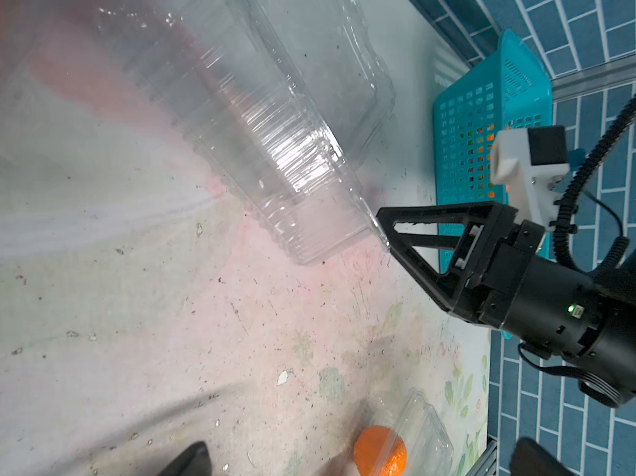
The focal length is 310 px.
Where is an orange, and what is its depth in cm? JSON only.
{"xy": [372, 441], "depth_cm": 33.2}
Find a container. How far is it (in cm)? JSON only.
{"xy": [189, 31], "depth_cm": 20.4}
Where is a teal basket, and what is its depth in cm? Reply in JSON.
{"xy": [501, 96], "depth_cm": 35.9}
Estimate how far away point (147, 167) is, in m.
0.190
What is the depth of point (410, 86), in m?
0.399
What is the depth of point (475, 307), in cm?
19.2
